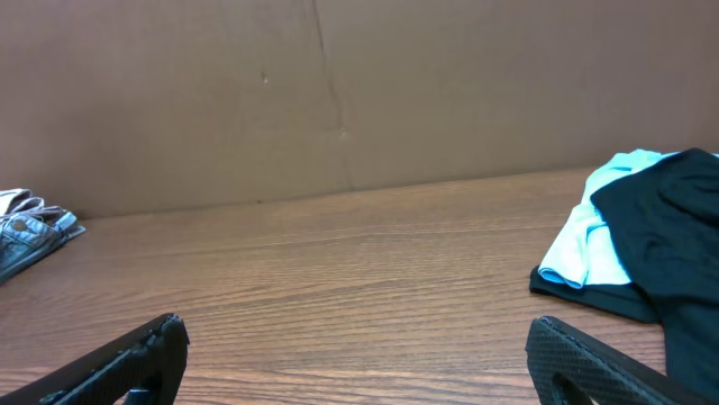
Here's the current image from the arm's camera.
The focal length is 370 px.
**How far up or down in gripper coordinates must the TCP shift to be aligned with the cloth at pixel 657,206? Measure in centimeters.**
The up/down move of the end effector in its own frame that lines it up with the cloth at pixel 657,206 is 9.3 centimeters down.

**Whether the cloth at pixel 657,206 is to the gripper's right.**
Yes.

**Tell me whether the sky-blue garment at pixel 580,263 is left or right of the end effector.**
Confirmed: right.

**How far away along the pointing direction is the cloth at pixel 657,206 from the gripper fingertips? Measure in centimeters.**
It's 27.7 centimeters.

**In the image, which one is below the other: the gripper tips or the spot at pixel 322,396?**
In the image, the spot at pixel 322,396 is below the gripper tips.

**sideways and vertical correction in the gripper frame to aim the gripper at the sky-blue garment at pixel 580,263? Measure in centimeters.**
Shift 20.9 centimeters to the right and 12.4 centimeters down.

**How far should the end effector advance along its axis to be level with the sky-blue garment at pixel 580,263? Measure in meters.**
Approx. 0.215 meters.

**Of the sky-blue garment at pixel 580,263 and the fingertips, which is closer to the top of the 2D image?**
The sky-blue garment at pixel 580,263 is closer to the top edge than the fingertips.

